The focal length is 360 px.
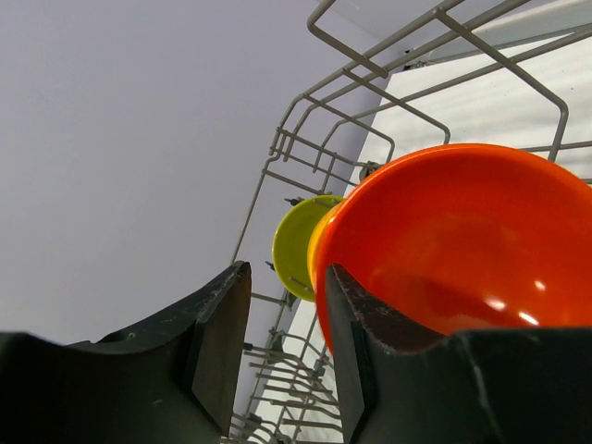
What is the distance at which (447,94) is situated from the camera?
41.4 centimetres

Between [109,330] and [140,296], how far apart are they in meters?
0.07

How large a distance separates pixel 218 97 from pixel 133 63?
0.374ft

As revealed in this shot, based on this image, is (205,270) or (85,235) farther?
(205,270)

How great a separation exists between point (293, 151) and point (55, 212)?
1.120 feet

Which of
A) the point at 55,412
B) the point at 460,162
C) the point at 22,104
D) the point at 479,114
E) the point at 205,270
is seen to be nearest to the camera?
the point at 55,412

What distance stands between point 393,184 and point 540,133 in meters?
0.22

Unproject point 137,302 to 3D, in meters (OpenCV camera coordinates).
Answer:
(-0.244, 0.114, 0.545)

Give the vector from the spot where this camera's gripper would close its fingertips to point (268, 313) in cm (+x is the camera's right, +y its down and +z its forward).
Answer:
(-4.5, 12.9, 46.5)

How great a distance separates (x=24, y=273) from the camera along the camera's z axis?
0.49 metres

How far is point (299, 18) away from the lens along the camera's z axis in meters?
0.51

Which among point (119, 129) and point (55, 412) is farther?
point (119, 129)

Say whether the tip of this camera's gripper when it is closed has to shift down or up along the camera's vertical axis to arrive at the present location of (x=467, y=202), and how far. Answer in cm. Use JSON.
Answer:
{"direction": "up", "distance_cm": 2.7}

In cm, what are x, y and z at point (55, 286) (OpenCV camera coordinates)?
(-34.4, 8.3, 50.6)

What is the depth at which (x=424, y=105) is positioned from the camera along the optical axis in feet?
1.46

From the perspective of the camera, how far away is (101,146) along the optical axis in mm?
478

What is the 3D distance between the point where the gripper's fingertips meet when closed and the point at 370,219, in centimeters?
4.3

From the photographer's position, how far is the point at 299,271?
37.5 centimetres

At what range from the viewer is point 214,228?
550 mm

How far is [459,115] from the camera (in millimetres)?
385

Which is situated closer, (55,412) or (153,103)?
(55,412)

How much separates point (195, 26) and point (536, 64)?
401 mm

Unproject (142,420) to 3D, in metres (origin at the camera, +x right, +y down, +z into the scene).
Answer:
(-0.027, 0.034, 0.063)

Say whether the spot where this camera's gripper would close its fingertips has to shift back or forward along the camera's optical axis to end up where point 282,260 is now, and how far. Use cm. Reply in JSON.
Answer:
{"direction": "forward", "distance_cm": 22.0}

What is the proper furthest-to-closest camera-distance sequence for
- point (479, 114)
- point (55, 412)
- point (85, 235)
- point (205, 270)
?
point (205, 270), point (85, 235), point (479, 114), point (55, 412)

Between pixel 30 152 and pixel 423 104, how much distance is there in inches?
19.70

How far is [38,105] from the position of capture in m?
0.45
